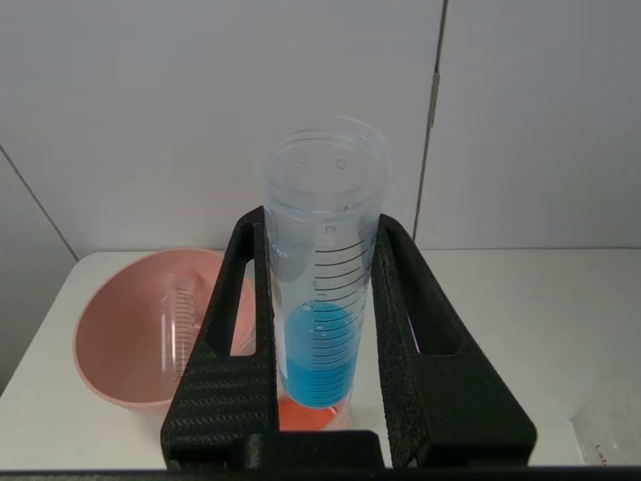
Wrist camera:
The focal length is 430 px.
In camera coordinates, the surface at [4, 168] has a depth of 406 mm.
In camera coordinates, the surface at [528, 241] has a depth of 458 mm.
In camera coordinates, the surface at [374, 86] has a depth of 339 mm.
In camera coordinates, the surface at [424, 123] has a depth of 363 mm.
